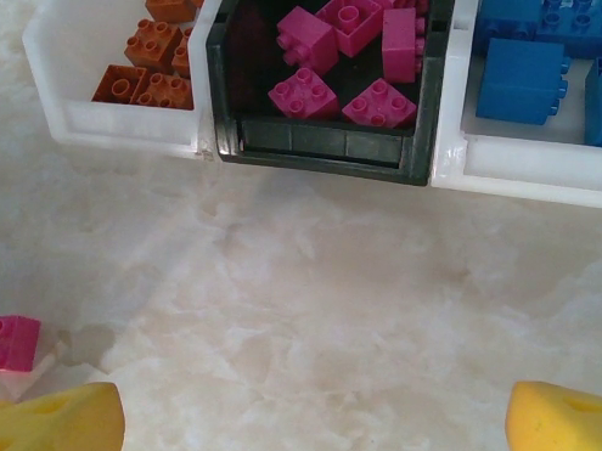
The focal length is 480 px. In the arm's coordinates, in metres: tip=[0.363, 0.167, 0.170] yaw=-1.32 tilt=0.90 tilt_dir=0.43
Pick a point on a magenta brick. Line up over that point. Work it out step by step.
Magenta brick: pixel (0, 342)
Spot straight below the gripper: (384, 428)
Gap right in the image ≈ -0.215 m
Gap up in the image ≈ 0.047 m
Image right, in the arm's axes = (cos(yaw), sin(yaw)) = (cos(-1.32), sin(-1.32)) = (0.248, -0.969)
Image up, in the arm's axes = (-sin(yaw), cos(yaw)) = (0.969, 0.248)
Move = gap right × image right + gap up × image up = -0.215 × (0.248, -0.969) + 0.047 × (0.969, 0.248) = (-0.008, 0.220) m
New position = tip + move = (0.363, 0.167) + (-0.008, 0.220) = (0.355, 0.387) m
Length of the move = √((-0.008)² + 0.220²) = 0.220 m
Lined up to begin with (within 0.02 m)? 0.220 ≥ 0.02, so no
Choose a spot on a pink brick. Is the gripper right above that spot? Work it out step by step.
Pink brick: pixel (354, 15)
Spot straight below the gripper: (384, 428)
Gap right in the image ≈ 0.000 m
Gap up in the image ≈ 0.246 m
Image right, in the arm's axes = (cos(yaw), sin(yaw)) = (cos(-1.32), sin(-1.32)) = (0.248, -0.969)
Image up, in the arm's axes = (-sin(yaw), cos(yaw)) = (0.969, 0.248)
Move = gap right × image right + gap up × image up = 0.000 × (0.248, -0.969) + 0.246 × (0.969, 0.248) = (0.238, 0.061) m
New position = tip + move = (0.363, 0.167) + (0.238, 0.061) = (0.601, 0.228) m
Length of the move = √(0.238² + 0.061²) = 0.246 m
Lined up (within 0.02 m)? 0.246 ≥ 0.02, so no
